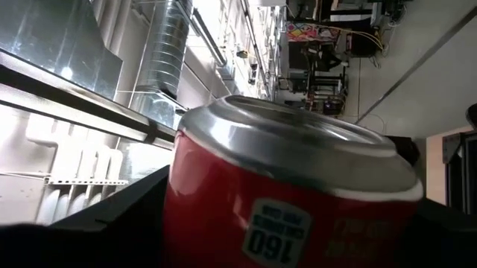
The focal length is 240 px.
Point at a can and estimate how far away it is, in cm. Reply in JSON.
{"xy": [283, 194], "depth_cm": 5.8}
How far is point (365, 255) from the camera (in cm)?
6.1
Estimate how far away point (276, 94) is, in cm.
549.5
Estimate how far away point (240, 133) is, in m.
0.068
